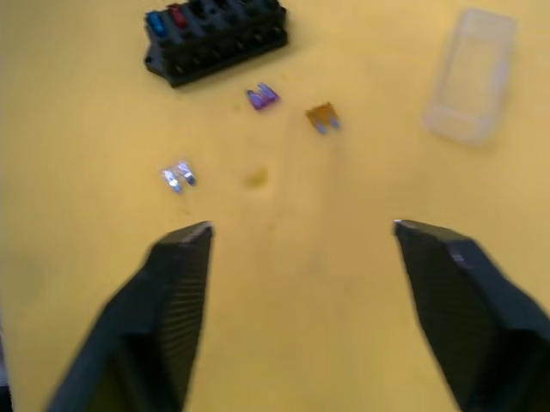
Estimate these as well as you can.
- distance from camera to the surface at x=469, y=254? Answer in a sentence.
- It's roughly 7.2 centimeters from the lens.
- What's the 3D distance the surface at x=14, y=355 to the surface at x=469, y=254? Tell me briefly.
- approx 23.1 centimeters
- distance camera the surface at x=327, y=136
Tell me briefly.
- 23.2 centimeters or so.
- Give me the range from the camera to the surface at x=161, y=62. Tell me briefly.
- Approximately 23.5 centimeters.
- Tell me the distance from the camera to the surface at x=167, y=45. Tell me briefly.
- Depth: 22.5 centimeters.
